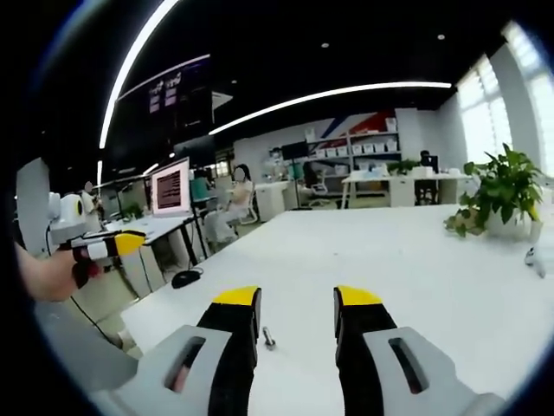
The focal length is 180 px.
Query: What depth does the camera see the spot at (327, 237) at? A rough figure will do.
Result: 76cm.
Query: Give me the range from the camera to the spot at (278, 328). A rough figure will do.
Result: 31cm.
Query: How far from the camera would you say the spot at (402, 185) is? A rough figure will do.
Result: 261cm.
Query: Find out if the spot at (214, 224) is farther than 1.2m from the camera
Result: Yes.
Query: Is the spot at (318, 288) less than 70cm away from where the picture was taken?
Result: Yes.
